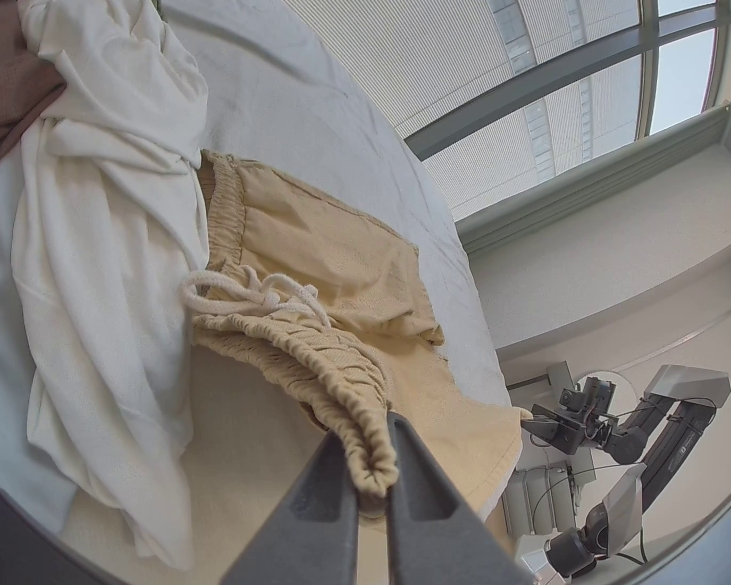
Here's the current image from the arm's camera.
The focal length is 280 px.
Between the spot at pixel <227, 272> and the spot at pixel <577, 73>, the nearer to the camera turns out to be the spot at pixel <227, 272>.
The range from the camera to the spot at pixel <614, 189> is 153.1 centimetres.
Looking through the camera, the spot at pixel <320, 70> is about 57.1 centimetres away.
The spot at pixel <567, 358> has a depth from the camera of 211.6 centimetres.
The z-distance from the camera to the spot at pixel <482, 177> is 157.1 centimetres.
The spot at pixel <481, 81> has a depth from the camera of 108.9 centimetres.
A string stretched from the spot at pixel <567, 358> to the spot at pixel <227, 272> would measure 279.2 centimetres.
